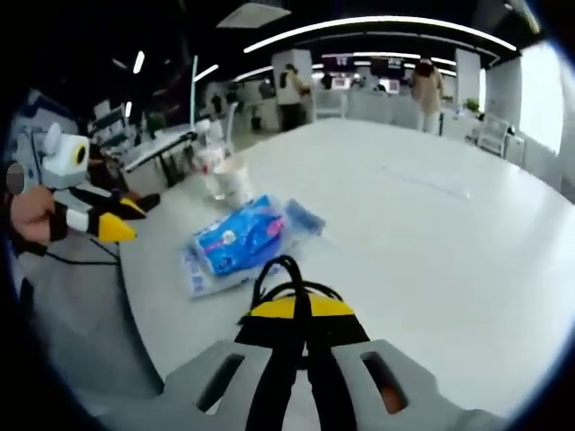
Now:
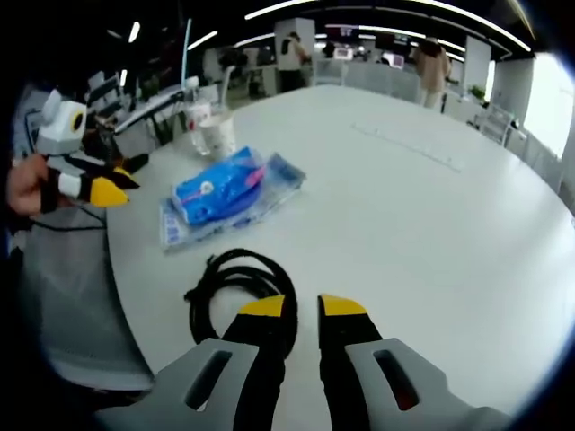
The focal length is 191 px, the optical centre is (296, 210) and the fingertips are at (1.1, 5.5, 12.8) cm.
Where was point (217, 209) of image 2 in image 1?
[242, 259]
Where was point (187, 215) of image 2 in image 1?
[211, 264]
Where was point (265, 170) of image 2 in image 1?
[285, 218]
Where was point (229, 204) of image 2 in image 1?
[253, 254]
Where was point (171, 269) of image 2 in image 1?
[198, 317]
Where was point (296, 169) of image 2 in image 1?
[315, 217]
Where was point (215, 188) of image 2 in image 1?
[237, 237]
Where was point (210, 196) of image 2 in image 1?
[233, 245]
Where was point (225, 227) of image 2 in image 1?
[251, 277]
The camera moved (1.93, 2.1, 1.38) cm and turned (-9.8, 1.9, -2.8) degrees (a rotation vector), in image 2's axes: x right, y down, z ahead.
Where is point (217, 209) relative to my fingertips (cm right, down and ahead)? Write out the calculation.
Same point in image 1: (242, 259)
Lens distortion: too large to triangulate
Depth by eye ≈ 23.3 cm
Right of the camera ≈ -10.2 cm
Down from the camera ≈ -0.1 cm
From the fingertips = (right, down, depth) − fingertips = (-10.2, -0.1, 23.3) − (1.1, 5.5, 12.8) = (-11.3, -5.6, 10.5) cm
Between the fingers? no
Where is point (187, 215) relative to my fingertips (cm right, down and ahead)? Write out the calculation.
Same point in image 1: (211, 264)
Lens distortion: too large to triangulate
Depth by eye ≈ 22.1 cm
Right of the camera ≈ -14.4 cm
Down from the camera ≈ 0.6 cm
From the fingertips = (right, down, depth) − fingertips = (-14.4, 0.6, 22.1) − (1.1, 5.5, 12.8) = (-15.5, -4.9, 9.3) cm
Between the fingers? no
